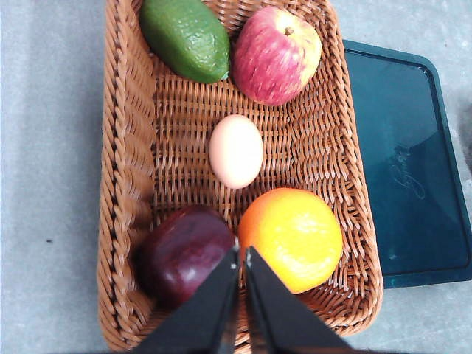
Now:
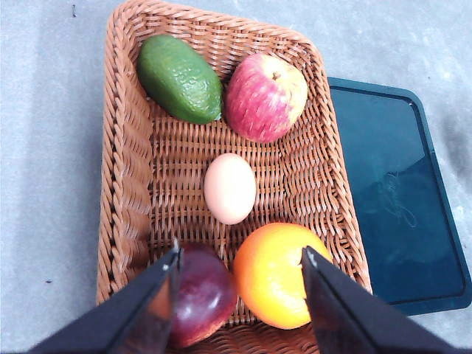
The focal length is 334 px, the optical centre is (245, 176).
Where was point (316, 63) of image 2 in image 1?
[331, 20]
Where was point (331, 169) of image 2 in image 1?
[342, 134]
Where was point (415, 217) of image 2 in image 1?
[424, 189]
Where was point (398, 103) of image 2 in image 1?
[413, 70]
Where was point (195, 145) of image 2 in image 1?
[200, 106]
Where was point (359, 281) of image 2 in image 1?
[366, 248]
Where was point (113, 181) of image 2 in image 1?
[115, 137]
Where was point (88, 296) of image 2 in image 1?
[90, 255]
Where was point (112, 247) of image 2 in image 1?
[114, 205]
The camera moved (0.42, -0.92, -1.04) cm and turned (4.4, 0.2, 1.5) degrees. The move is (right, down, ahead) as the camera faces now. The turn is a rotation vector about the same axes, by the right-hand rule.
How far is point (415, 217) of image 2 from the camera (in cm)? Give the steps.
Match in image 1: (424, 189)
Lens distortion: small
Without the rotation = (424, 189) rotated by (-4.4, -0.2, -1.5) degrees = (424, 210)
Disparity in x = 424 - 415 = 9 px, too small to triangulate
Estimated depth ~ 38.8 cm
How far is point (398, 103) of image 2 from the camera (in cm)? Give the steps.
Match in image 1: (413, 70)
Lens distortion: small
Without the rotation = (413, 70) rotated by (-4.4, -0.2, -1.5) degrees = (406, 94)
Disparity in y = 94 - 103 = -9 px, too small to triangulate
Estimated depth ~ 44.4 cm
